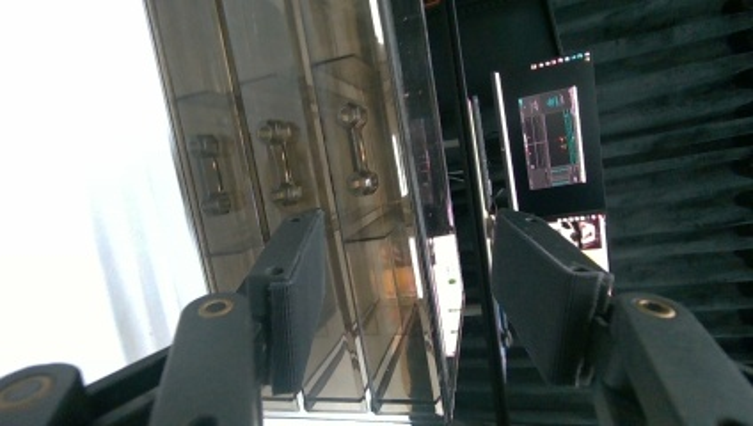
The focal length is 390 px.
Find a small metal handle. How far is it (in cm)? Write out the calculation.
Location: (276, 132)
Endpoints: (275, 122), (284, 205)
Size in the image = √((284 - 275)² + (205 - 122)²) = 83 px
True size ≈ 3.4 cm
Depth = focal length × true size / size in the image = 390 × 3.4 / 83 = 16.0 cm
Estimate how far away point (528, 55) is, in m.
1.70
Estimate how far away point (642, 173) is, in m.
1.88
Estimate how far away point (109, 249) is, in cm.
13.8
